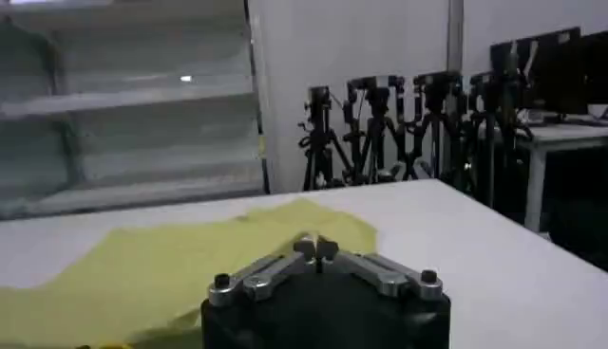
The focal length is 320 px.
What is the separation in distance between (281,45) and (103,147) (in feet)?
3.35

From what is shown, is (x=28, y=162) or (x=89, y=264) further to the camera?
(x=28, y=162)

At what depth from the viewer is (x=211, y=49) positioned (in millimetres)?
1471

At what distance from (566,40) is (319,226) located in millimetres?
1422

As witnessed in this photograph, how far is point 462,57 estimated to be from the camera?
1767mm

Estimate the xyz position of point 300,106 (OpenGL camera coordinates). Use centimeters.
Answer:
(-3.9, 40.4, -172.4)

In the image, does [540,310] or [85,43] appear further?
[85,43]

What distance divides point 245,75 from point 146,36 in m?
0.47

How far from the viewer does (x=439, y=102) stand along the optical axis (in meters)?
1.39

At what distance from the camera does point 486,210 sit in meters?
0.60

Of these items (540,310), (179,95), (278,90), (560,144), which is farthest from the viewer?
(278,90)

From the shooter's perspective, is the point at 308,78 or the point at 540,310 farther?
the point at 308,78

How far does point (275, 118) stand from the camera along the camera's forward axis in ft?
5.59

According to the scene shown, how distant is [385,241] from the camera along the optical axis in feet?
1.72

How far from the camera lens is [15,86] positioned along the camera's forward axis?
1242 mm

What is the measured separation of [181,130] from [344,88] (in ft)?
2.90

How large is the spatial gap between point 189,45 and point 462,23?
4.780 feet

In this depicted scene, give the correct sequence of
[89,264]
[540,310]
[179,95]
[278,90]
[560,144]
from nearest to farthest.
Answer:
[540,310] → [89,264] → [179,95] → [560,144] → [278,90]

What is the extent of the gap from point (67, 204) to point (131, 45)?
75.8 cm

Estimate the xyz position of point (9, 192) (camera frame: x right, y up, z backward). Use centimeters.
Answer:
(-108.0, -4.5, -112.6)

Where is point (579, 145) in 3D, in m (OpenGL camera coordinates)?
(1.127, 0.146, -1.293)

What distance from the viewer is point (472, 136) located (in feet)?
4.67

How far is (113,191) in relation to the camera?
1.26m
